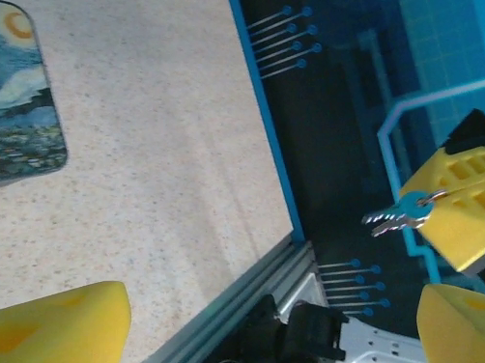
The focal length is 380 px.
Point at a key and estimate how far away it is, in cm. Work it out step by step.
Location: (413, 211)
Endpoints: (400, 200), (415, 228)
Apparent size = √((415 - 400)² + (228 - 200)²) = 32 px
Real size ≈ 1.4 cm
Distance = focal length · real size / apparent size = 380 · 1.4 / 32 = 16.6 cm
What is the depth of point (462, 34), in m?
0.63
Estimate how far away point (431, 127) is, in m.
0.68
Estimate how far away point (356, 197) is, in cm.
75.9
